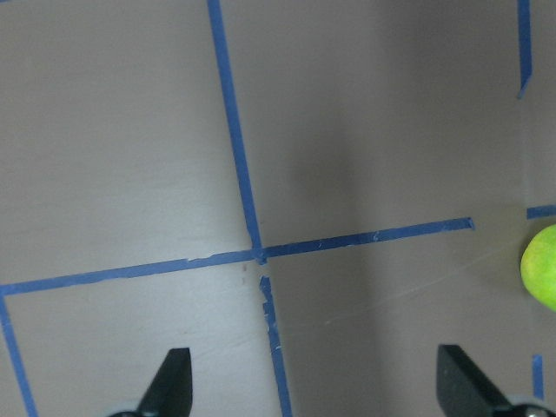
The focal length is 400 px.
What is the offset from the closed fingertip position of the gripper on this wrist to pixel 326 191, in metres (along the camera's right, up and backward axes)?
(0.027, 0.073, -0.186)

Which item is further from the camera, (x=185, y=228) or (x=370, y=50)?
(x=185, y=228)

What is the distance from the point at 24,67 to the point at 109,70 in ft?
0.226

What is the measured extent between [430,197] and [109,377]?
13.17 inches

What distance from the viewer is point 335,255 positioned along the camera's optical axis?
0.356 m

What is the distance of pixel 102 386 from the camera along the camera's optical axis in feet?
1.236

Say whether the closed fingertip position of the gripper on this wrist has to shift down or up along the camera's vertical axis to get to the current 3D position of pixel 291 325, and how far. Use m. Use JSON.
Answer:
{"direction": "down", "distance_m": 0.048}

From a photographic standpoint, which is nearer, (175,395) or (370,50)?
(175,395)

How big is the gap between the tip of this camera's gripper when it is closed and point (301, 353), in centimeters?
22.5

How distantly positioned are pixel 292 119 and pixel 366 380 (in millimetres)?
249

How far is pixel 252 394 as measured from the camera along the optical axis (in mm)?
379

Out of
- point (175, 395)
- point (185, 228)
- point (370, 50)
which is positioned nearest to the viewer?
point (175, 395)

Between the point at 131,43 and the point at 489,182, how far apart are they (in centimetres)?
32.0

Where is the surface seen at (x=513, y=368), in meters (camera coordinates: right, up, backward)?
(0.219, -0.149, -0.377)

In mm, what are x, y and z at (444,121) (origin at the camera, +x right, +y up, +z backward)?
(137, 74, -337)

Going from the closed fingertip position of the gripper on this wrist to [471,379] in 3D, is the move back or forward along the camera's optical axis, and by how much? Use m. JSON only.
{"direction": "back", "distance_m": 0.041}

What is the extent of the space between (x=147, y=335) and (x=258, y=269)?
0.120 m

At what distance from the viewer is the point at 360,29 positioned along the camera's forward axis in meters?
0.324

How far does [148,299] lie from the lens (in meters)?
0.362

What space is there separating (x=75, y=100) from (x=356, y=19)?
23.9 centimetres

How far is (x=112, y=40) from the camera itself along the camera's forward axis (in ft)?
1.062

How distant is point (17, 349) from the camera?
1.213ft

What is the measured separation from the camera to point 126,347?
37.0cm

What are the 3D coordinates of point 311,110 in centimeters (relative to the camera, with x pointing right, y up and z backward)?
(2.6, 8.3, -33.5)

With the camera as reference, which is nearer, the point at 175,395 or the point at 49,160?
the point at 175,395

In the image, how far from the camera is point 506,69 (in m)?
0.330

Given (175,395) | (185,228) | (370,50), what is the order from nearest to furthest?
(175,395) < (370,50) < (185,228)
